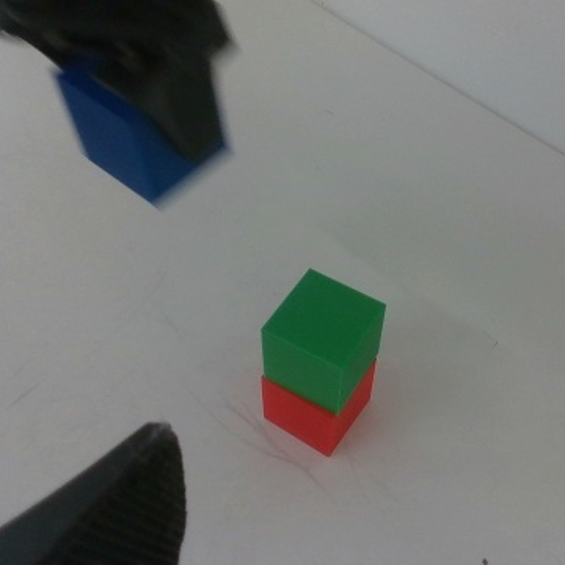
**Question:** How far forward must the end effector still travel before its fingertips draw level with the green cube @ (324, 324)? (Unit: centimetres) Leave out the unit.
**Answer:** 25.2

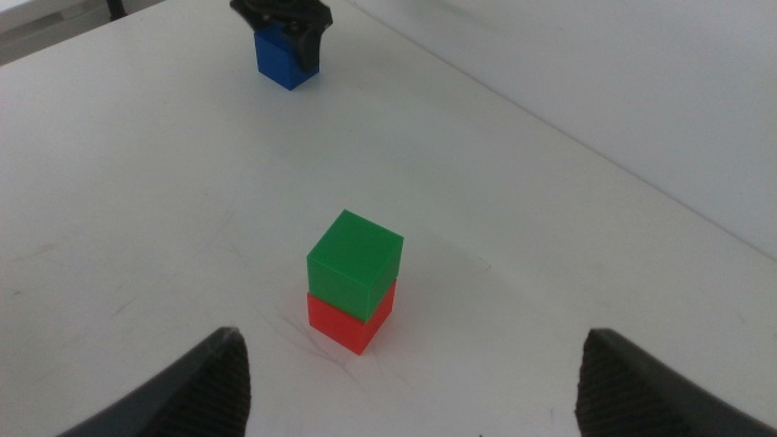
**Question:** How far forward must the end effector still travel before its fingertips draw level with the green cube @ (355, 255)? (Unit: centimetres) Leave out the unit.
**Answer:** 24.9

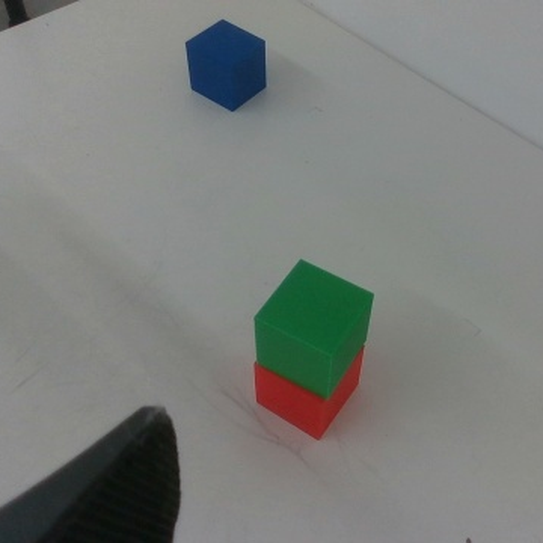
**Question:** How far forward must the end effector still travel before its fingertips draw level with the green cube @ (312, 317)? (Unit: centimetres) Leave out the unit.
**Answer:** 25.0

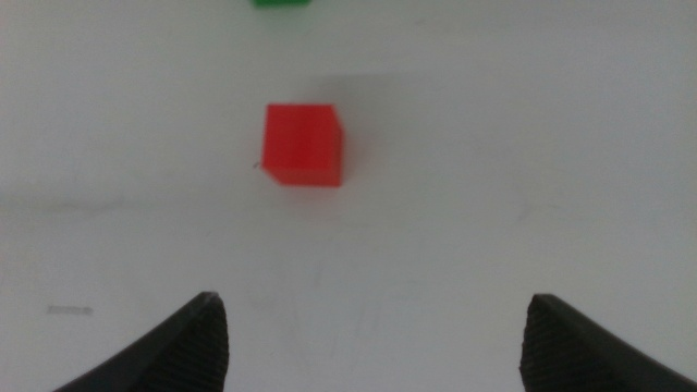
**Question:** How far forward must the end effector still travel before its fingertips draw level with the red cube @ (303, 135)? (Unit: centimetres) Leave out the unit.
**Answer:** 23.6

